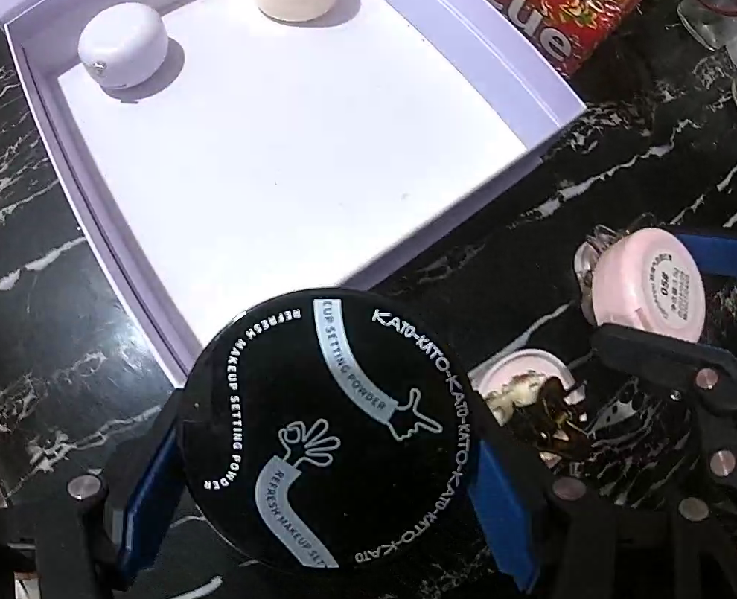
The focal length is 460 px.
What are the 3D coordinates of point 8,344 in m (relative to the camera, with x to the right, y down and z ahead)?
(-0.181, 0.026, 0.180)

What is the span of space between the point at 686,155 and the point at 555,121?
0.17 meters

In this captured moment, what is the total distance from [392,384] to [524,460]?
0.108 feet

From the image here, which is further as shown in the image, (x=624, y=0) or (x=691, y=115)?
(x=691, y=115)

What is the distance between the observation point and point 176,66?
0.22 m

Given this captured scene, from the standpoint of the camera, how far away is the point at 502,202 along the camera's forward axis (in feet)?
0.79

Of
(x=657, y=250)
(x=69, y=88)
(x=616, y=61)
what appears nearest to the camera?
(x=657, y=250)

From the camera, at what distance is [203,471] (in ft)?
0.29

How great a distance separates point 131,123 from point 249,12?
0.339ft

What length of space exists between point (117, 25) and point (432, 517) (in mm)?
255

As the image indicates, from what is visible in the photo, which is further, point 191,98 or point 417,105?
point 417,105

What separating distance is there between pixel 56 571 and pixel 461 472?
8.3 cm

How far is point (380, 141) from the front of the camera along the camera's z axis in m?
0.23

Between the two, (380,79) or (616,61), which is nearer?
(380,79)

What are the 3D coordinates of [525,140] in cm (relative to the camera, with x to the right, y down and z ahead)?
(9.2, -9.0, 24.3)

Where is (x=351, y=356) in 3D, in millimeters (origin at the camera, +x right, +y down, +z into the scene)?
(-4, 12, 96)

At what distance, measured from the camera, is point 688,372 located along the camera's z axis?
11.1 cm

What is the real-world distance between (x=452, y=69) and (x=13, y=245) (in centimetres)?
27.2

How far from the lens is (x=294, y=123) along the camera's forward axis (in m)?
0.23

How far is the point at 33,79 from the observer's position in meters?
0.17

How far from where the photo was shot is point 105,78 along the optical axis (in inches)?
7.46

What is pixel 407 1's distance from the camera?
0.24 meters

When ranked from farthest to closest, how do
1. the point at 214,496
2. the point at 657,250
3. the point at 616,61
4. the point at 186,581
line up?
the point at 616,61, the point at 186,581, the point at 657,250, the point at 214,496
